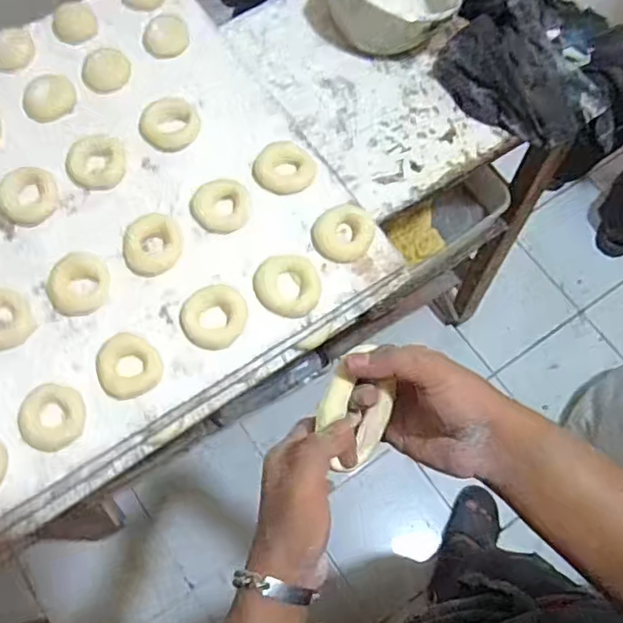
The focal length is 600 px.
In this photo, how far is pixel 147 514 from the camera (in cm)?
137.3

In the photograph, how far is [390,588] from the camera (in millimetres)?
1276

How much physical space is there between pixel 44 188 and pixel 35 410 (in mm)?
277

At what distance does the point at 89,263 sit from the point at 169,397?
7.55 inches

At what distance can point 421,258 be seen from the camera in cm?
97.5

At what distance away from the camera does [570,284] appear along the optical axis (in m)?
1.679

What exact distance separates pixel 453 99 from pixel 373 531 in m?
1.012

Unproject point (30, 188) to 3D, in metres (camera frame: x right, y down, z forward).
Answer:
(-0.339, -0.146, 0.727)

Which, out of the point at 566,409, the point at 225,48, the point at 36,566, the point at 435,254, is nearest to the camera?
the point at 225,48

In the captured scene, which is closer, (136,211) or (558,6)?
(136,211)

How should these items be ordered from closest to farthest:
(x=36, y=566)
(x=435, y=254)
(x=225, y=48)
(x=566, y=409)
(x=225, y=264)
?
(x=225, y=264), (x=225, y=48), (x=435, y=254), (x=36, y=566), (x=566, y=409)

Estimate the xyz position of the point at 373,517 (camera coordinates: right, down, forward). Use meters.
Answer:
(0.152, 0.509, 1.431)

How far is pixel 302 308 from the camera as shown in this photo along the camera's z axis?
2.220 ft

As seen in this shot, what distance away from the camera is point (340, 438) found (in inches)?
15.38

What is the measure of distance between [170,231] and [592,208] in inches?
56.61

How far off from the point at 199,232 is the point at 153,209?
6.6cm

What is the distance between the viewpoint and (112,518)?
4.374ft

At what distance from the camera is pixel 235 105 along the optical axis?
2.609ft

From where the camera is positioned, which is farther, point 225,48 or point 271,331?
point 225,48

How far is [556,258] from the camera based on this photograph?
1.697 meters

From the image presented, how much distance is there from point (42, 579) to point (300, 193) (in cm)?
106.9

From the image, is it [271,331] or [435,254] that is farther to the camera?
[435,254]

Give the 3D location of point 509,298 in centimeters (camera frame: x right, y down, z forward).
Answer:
(53.3, -3.1, 162.9)
